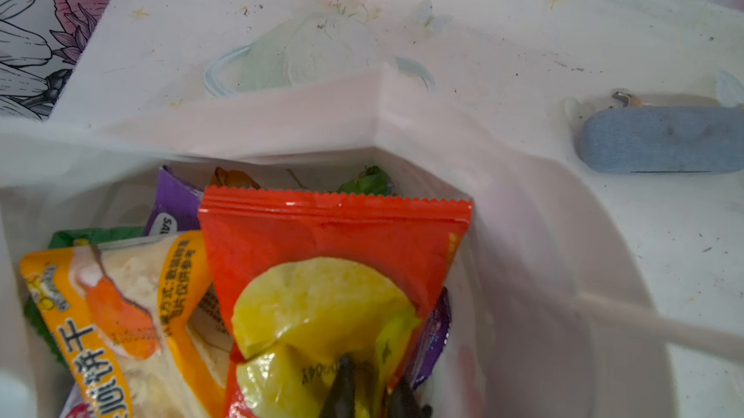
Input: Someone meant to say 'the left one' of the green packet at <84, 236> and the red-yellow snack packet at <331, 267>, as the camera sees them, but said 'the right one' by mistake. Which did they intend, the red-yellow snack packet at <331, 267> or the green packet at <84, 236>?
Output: the green packet
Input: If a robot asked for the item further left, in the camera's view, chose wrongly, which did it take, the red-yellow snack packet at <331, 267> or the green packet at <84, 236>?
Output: the red-yellow snack packet
